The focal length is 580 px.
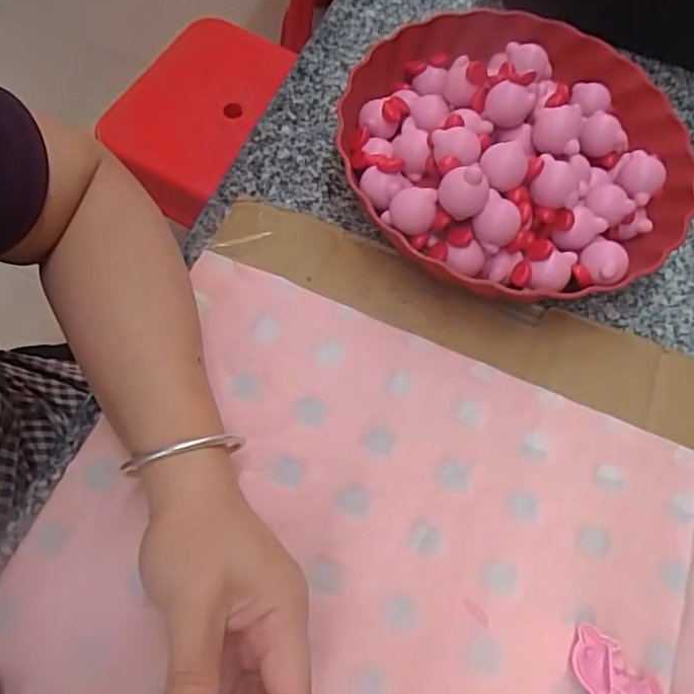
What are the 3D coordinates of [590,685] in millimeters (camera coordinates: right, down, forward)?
(123, 172, 302)

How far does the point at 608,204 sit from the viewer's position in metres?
0.38

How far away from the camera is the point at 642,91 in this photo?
43.3 cm

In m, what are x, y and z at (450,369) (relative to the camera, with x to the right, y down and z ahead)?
(0.065, 0.014, 0.371)

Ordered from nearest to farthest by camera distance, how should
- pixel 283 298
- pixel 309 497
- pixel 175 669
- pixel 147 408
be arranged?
pixel 175 669, pixel 147 408, pixel 309 497, pixel 283 298

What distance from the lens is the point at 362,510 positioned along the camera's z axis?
33.1 cm

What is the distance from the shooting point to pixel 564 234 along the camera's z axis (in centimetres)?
37.2

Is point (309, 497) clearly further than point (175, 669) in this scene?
Yes

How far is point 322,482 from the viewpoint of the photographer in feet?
1.10

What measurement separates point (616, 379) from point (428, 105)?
22.8 centimetres

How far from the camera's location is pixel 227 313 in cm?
36.7

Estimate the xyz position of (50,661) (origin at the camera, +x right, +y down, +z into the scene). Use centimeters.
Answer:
(-14.6, 15.4, 28.6)

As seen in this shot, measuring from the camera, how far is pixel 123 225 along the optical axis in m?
0.31

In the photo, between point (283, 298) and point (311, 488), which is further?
point (283, 298)

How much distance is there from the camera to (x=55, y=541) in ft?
1.01

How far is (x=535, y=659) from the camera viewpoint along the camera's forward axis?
0.31m

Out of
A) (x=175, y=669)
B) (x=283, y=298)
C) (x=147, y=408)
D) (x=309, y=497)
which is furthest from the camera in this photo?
(x=283, y=298)

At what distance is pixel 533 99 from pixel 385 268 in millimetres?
143

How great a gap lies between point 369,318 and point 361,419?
0.07 metres

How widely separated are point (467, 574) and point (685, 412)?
17.6cm

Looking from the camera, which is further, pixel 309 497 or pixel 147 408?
pixel 309 497

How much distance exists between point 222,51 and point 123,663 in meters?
0.73

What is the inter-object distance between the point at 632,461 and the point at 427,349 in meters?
0.14
